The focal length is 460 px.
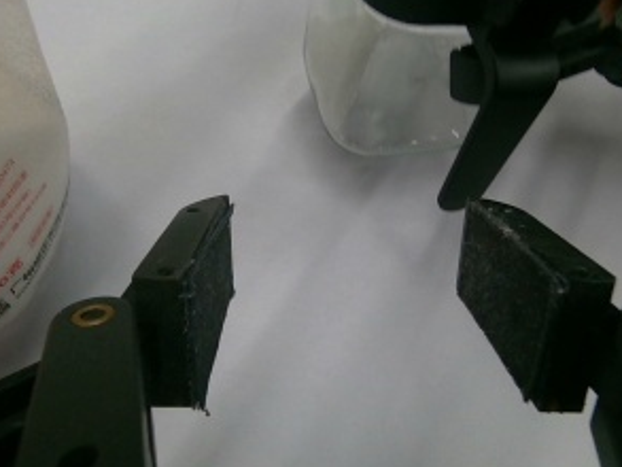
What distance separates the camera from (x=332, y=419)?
16.8 cm

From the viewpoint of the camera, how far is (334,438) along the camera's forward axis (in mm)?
166

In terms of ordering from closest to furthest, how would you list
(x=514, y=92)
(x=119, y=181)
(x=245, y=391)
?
1. (x=514, y=92)
2. (x=245, y=391)
3. (x=119, y=181)

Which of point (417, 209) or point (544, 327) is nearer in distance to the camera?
point (544, 327)

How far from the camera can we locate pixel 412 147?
22.1 cm

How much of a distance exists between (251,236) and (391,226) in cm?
6.4

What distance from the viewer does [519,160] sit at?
0.800 feet

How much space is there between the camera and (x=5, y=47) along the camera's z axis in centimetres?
10.4

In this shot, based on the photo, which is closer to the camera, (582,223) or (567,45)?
(567,45)

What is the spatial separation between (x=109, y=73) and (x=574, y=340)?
212 millimetres

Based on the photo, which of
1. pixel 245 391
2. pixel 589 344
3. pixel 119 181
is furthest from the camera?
pixel 119 181

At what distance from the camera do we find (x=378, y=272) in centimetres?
19.8

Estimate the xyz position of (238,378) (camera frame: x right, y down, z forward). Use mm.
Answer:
(-26, 52, 167)

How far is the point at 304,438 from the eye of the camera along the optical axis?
6.43 inches

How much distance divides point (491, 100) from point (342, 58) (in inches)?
2.68

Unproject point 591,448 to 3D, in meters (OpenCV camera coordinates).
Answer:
(0.112, 0.086, 0.187)

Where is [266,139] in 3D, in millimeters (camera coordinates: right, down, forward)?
(-21, -44, 214)

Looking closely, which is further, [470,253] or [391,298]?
[391,298]

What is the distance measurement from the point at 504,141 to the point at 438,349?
0.294 feet

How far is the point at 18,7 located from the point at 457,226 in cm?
18.4

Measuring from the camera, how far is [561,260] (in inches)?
2.95

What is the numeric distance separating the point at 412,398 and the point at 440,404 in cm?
1.1

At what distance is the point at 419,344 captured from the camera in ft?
0.617
